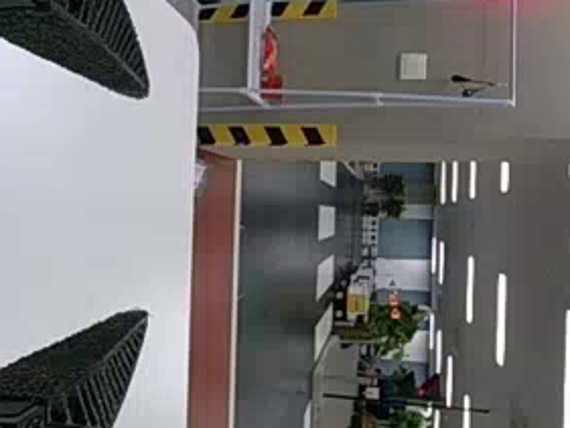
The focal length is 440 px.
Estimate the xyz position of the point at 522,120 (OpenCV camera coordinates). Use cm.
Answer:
(109.9, -43.2, 193.5)

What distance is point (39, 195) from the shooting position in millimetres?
351

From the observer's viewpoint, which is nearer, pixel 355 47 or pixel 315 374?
pixel 355 47

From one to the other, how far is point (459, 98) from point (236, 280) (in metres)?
1.995

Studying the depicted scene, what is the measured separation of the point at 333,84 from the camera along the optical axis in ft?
7.062

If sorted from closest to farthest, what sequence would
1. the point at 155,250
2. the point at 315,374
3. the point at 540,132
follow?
1. the point at 155,250
2. the point at 540,132
3. the point at 315,374

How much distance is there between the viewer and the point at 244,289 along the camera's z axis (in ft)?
10.933

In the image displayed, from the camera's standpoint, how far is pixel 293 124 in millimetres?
2197

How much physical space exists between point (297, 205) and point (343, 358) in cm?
462.3

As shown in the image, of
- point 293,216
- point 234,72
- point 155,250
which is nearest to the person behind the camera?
point 155,250

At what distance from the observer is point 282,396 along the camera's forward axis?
455.6 cm

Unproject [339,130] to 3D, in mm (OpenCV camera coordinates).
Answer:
(273, -410, 2144)

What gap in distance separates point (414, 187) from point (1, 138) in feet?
28.199

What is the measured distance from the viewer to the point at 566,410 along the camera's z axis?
3.686 metres

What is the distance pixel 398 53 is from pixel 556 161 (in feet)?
4.108

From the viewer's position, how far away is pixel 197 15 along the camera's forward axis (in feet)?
7.441

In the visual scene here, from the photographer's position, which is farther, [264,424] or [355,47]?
[264,424]

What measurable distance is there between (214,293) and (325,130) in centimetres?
128.3

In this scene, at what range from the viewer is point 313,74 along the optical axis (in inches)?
85.71

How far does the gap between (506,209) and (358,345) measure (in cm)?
443.2

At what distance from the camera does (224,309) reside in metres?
2.983

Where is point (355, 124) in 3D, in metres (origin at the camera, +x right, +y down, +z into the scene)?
(0.350, -0.437, 2.122)

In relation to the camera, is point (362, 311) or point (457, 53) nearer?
point (457, 53)
